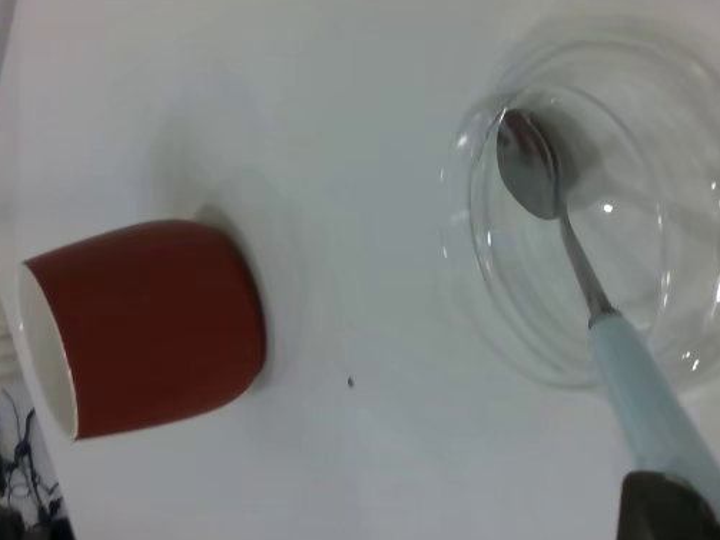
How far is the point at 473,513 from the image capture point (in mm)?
289

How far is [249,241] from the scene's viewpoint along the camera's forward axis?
0.38m

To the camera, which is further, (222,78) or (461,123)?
(222,78)

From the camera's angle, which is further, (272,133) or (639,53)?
(272,133)

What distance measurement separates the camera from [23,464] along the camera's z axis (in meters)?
1.48

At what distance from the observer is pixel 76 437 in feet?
1.19

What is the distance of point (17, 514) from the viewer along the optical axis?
1704 mm

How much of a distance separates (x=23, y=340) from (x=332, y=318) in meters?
0.62

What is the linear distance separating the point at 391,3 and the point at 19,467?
1.47 metres

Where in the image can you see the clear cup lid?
(702,206)

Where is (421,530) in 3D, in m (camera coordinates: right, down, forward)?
(0.023, 0.096, 0.318)

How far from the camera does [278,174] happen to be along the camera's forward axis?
34.6 centimetres

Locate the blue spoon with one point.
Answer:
[652,394]

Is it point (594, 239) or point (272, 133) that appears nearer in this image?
point (594, 239)

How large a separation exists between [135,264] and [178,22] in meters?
0.11

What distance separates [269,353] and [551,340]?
18.0 cm

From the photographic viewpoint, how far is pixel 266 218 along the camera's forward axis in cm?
36.2

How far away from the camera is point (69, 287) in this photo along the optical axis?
0.35m

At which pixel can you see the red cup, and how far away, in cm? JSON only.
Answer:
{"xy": [152, 321], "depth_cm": 35.5}

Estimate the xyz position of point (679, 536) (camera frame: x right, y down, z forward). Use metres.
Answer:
(0.037, 0.031, 0.102)
